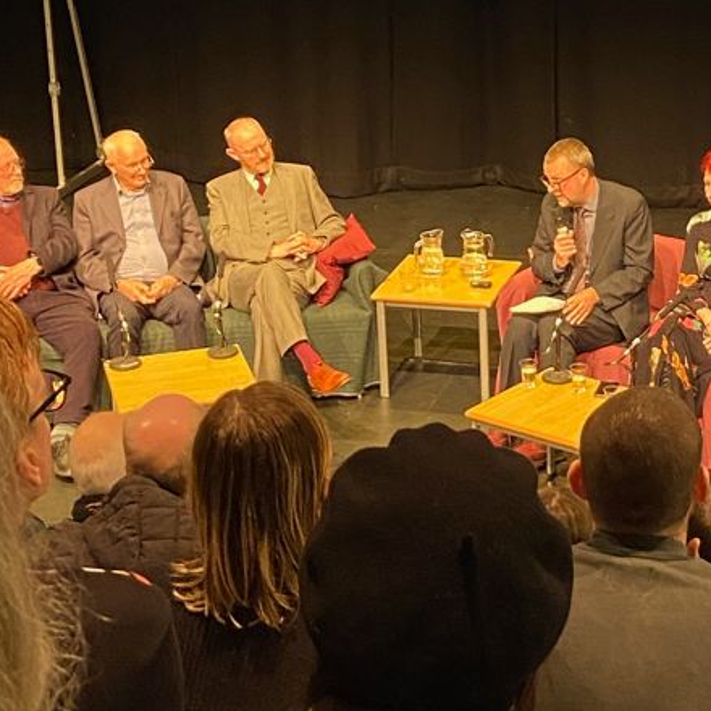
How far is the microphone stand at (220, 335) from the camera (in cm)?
636.9
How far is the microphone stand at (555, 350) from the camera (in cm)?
594.1
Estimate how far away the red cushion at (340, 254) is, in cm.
672.3
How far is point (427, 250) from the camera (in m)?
6.695
